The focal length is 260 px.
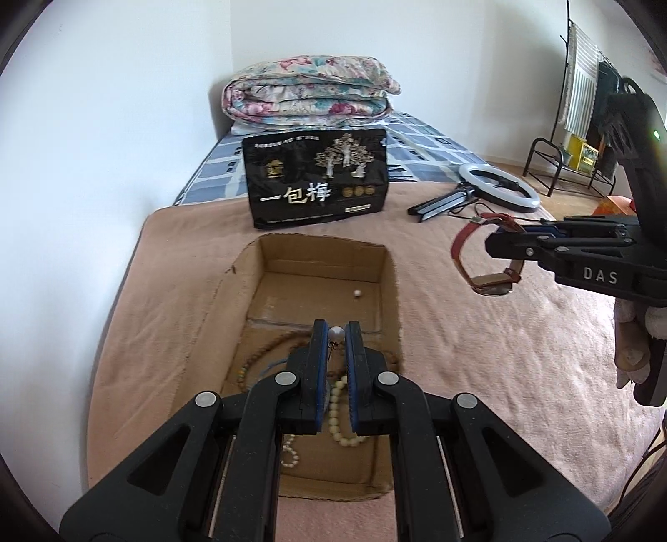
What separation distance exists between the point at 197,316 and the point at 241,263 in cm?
9.2

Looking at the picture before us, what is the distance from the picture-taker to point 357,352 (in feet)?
0.303

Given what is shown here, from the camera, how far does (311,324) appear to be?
0.281m

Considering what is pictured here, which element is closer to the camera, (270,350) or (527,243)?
(527,243)

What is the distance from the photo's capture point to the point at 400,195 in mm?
502

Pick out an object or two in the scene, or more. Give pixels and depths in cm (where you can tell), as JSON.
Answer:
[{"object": "pearl earring", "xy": [335, 332]}, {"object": "cardboard box", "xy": [389, 267], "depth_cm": 27.7}]

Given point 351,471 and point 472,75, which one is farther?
point 472,75

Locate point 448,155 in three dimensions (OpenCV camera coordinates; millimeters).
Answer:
(403, -382, 788)

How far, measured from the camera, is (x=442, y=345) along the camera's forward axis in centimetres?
26.5

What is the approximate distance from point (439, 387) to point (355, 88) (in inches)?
41.58

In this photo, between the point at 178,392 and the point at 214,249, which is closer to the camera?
the point at 178,392

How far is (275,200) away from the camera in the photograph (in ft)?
1.247

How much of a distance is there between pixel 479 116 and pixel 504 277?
191.1 cm

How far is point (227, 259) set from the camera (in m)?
0.360

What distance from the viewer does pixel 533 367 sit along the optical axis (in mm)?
228

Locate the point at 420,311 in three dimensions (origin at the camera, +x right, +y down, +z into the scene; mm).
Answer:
(105, 59, 300)

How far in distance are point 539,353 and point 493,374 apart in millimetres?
88

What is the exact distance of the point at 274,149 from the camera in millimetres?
346
